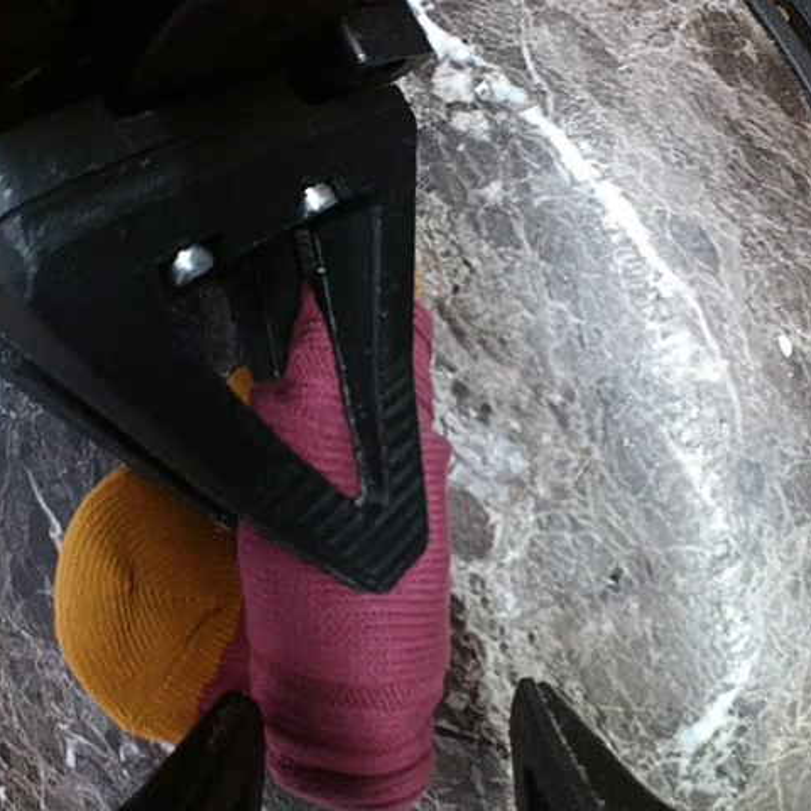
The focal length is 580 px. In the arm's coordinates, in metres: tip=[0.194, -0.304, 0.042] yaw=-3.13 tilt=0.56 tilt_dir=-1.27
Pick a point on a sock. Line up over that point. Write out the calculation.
Sock: at (348, 666)
Where the gripper would land: (389, 714)
Error right in the image ≈ -0.006 m
Error up in the image ≈ 0.010 m
Image right, in the arm's axes = (cos(yaw), sin(yaw)) = (cos(-3.13), sin(-3.13)) = (-1.000, -0.012)
Image up, in the arm's axes = (-sin(yaw), cos(yaw)) = (0.012, -1.000)
Move = error right × image right + error up × image up = -0.006 × (-1.000, -0.012) + 0.010 × (0.012, -1.000) = (0.006, -0.010) m
Goal = tip + move = (0.194, -0.304) + (0.006, -0.010) = (0.200, -0.314) m
Distance to move = √(0.006² + (-0.010)²) = 0.012 m
Already lined up (within 0.02 m)? 0.012 < 0.02, so yes
